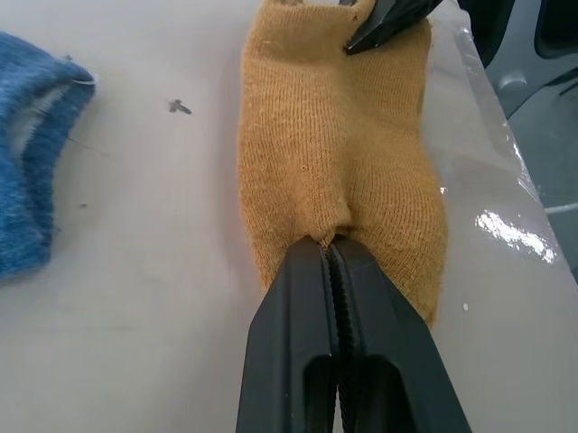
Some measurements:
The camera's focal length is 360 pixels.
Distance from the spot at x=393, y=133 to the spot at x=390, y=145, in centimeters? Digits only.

1.1

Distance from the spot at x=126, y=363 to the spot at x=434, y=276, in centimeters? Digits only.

8.3

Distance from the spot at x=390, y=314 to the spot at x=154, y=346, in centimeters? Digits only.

5.5

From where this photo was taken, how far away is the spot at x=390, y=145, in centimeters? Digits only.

13.1

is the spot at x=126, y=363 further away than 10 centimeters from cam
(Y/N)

N

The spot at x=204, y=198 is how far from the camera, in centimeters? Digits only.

10.8

